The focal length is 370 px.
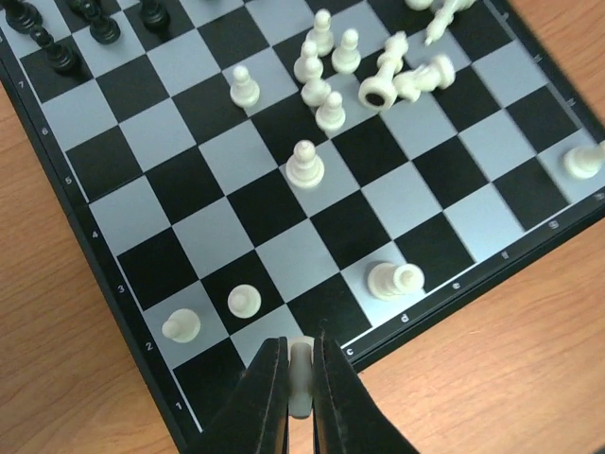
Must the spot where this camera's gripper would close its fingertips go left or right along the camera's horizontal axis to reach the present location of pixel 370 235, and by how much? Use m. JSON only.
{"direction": "right", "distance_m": 0.036}

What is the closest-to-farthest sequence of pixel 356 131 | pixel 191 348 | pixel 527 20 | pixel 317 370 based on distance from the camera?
pixel 317 370 < pixel 191 348 < pixel 356 131 < pixel 527 20

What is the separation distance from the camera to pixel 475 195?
19.5 centimetres

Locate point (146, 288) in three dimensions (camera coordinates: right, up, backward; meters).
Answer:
(-0.076, -0.030, -0.184)

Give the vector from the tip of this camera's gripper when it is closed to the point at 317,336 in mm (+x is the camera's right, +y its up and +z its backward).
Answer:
(8, -18, -85)

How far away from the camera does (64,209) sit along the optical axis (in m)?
0.191

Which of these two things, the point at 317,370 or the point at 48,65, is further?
the point at 48,65

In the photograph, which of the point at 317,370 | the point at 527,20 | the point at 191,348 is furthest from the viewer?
the point at 527,20

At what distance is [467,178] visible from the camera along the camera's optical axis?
196mm

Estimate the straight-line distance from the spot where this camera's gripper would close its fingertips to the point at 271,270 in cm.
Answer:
9.3

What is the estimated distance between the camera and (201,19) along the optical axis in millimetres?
210

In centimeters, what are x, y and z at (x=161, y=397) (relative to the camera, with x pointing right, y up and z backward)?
(-6.6, -8.1, -17.5)

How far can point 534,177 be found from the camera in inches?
7.78

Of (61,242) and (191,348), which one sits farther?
(61,242)

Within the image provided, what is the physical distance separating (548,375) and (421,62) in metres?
0.185

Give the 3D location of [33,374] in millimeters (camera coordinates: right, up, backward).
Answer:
(-138, -76, -190)

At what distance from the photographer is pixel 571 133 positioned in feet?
0.666

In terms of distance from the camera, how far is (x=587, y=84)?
22.6 centimetres

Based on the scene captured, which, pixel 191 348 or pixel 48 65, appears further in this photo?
pixel 48 65

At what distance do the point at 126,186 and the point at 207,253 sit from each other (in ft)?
0.185

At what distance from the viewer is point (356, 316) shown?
183mm

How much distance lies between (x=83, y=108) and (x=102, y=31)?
4.3cm

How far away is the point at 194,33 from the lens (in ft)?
0.685

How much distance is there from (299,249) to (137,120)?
0.367 feet

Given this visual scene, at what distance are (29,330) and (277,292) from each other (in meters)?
0.135

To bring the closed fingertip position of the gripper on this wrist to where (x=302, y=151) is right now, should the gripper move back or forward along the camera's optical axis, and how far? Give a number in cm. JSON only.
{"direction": "forward", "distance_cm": 6.7}

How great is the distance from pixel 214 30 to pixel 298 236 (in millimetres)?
128
